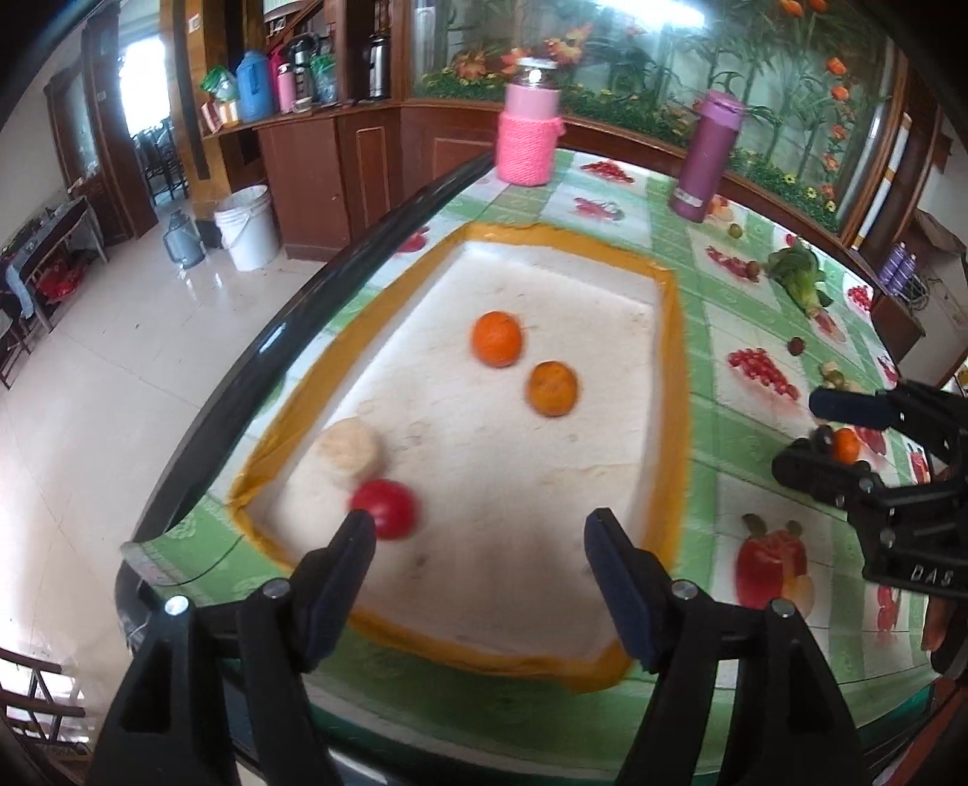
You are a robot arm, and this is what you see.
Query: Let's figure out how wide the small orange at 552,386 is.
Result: 2.9 cm
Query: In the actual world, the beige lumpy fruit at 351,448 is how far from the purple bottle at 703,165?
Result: 56.2 cm
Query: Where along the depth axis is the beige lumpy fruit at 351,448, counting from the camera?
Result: 16.3 cm
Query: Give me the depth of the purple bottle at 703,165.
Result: 36.1 cm
